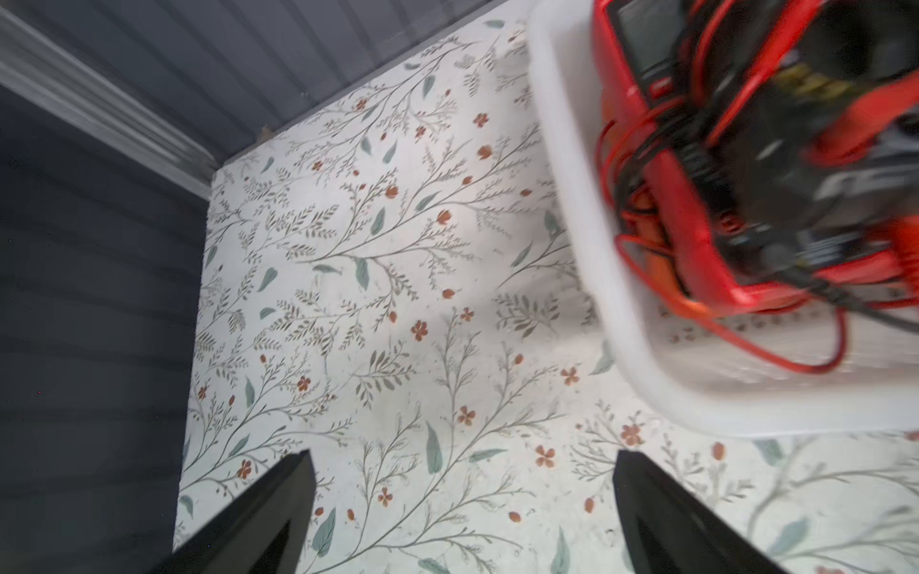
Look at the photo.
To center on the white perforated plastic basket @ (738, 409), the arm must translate right.
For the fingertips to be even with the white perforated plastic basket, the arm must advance 2.1 centimetres.
